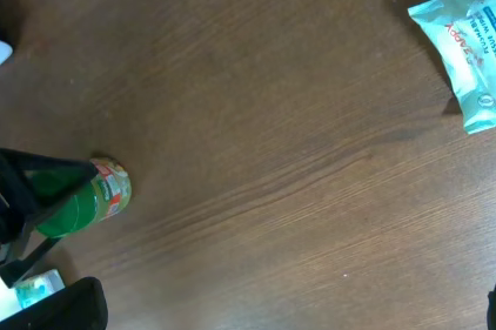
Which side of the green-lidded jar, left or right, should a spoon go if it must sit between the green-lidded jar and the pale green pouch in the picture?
Right.
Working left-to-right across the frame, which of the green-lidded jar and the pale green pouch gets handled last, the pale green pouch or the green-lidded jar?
The pale green pouch.
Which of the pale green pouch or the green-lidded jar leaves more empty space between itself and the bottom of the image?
The pale green pouch.
